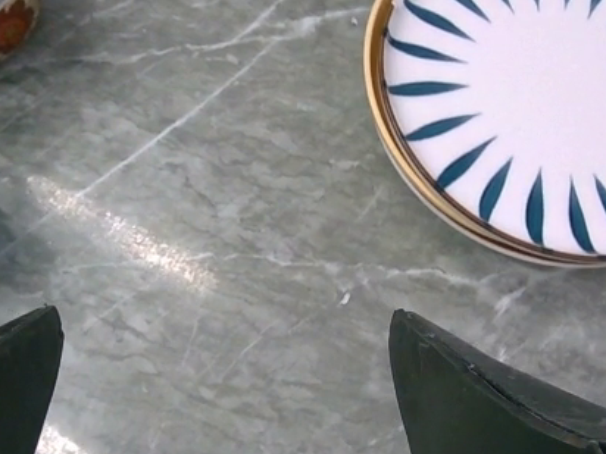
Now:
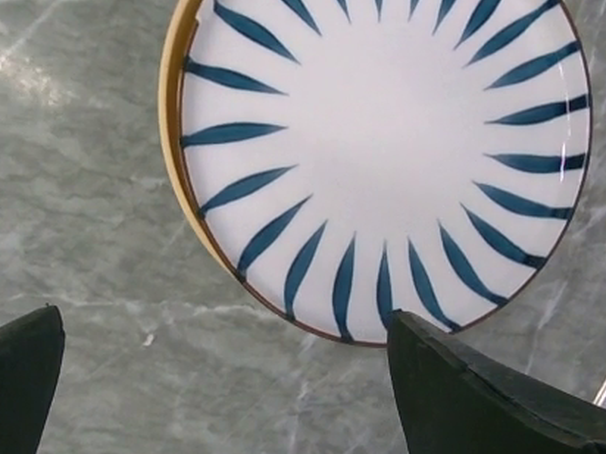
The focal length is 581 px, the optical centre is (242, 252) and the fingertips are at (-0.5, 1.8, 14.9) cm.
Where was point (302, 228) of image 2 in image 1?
[491, 161]
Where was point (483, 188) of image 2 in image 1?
out of view
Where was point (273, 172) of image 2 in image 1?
[461, 118]
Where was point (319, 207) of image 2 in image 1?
[505, 146]
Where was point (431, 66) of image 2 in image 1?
[591, 41]
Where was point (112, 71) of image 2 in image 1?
[315, 84]
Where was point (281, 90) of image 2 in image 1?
[462, 59]
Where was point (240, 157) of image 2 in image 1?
[432, 106]
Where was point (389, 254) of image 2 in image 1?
[576, 186]
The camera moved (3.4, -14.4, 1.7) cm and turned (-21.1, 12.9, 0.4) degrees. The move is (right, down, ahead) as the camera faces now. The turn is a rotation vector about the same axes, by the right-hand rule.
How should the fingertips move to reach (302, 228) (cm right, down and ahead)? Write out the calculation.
Same point in image 1: (491, 161)
Lens distortion: small
Without the rotation = (491, 161) rotated by (21.1, -12.9, -0.4) degrees = (367, -69)
Parallax in y = -69 - 228 = -297 px
Pixels from centre = -69 - 252 = -321 px
Depth = (focal length · move down - pixels from centre · move ahead) / parallax = (581 · (-14.4) - (-321) · 1.7) / (-297) = (-8366.4 - (-545.7)) / (-297) = -7820.7 / (-297) = 26.3 cm
Right of the camera = (x - centre x) · depth / focal length = (302 - 242) · 26.3 / 581 = 2.7 cm
Down from the camera = (y - centre y) · depth / focal length = (228 - 252) · 26.3 / 581 = -1.1 cm
From the fingertips = (right, down, depth) - fingertips = (2.7, -1.1, 26.3) - (-0.5, 1.8, 14.9) = (3.2, -2.9, 11.4) cm
Between the fingers? no
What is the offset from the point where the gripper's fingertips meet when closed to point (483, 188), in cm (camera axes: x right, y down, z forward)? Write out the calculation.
Same point in image 1: out of view, so can't triangulate
Depth by eye ≈ 28.1 cm
Right of the camera = (x - centre x) · depth / focal length = (483 - 242) · 28.1 / 581 = 11.7 cm
Down from the camera = (y - centre y) · depth / focal length = (188 - 252) · 28.1 / 581 = -3.1 cm
From the fingertips = (right, down, depth) - fingertips = (11.7, -3.1, 28.1) - (-0.5, 1.8, 14.9) = (12.2, -4.9, 13.2) cm
Between the fingers? no
